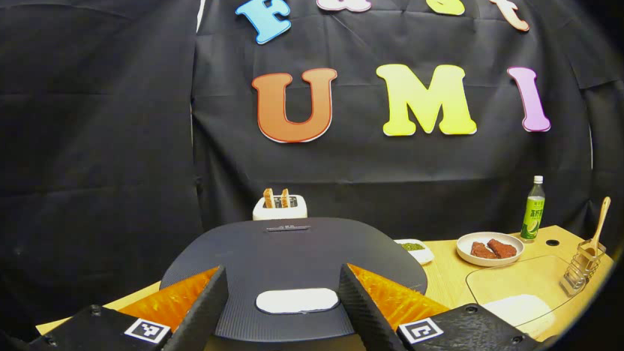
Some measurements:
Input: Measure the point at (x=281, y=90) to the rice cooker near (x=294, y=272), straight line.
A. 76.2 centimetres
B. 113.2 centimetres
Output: A.
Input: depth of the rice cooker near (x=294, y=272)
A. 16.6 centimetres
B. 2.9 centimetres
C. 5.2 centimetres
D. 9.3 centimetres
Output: A.
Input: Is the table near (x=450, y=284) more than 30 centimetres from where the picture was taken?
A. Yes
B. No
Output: A.
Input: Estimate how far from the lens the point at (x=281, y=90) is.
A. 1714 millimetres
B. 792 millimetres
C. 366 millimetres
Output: B.
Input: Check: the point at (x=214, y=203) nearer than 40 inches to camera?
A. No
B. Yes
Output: B.
